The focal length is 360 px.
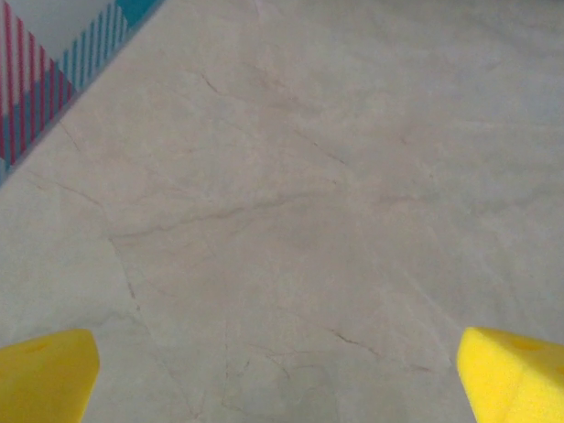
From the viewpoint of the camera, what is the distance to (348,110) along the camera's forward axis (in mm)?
236

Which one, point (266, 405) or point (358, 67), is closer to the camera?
point (266, 405)

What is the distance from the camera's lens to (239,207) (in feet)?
0.69

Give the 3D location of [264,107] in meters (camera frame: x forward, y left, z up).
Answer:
(0.241, 0.012, 0.070)

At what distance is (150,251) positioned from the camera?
0.20m

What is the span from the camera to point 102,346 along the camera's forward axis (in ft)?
0.60

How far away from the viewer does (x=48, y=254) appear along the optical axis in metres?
0.21

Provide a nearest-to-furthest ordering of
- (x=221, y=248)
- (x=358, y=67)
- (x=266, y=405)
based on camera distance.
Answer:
(x=266, y=405) < (x=221, y=248) < (x=358, y=67)

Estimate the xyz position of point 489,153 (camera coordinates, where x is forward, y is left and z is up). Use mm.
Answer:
(216, -124, 35)

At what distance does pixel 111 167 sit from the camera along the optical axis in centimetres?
22.9

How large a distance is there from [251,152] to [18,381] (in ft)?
0.58

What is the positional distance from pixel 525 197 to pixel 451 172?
0.134ft

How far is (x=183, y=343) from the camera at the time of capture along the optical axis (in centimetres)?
18.1

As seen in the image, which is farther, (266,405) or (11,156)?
(11,156)

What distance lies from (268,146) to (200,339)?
0.12 meters

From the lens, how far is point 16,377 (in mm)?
65

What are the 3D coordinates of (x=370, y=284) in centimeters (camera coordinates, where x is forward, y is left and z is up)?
(18.8, -4.6, -3.8)

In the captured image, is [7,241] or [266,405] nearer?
[266,405]

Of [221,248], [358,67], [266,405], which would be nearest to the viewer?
[266,405]

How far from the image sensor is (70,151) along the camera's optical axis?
9.30 inches

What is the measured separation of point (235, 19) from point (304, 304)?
0.736ft

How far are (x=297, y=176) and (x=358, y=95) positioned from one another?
0.07m

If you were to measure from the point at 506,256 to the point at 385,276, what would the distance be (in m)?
0.06
